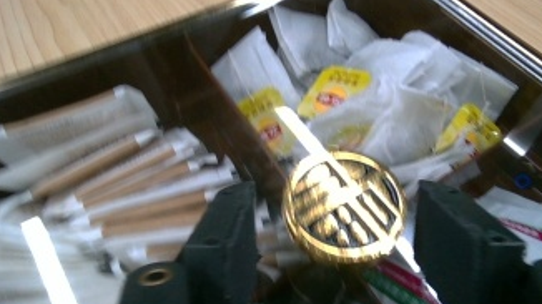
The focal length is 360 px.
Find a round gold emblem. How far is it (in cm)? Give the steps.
Location: (343, 206)
Opposite edges: (283, 207), (404, 207)
Size in pixels = 404 - 283 = 121 px
Actual size ~ 3.1 cm
Distance = focal length * actual size / size in pixels = 360 * 3.1 / 121 = 9.2 cm
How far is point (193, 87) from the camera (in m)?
0.191
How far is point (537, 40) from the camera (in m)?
0.266
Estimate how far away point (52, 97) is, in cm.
15.2
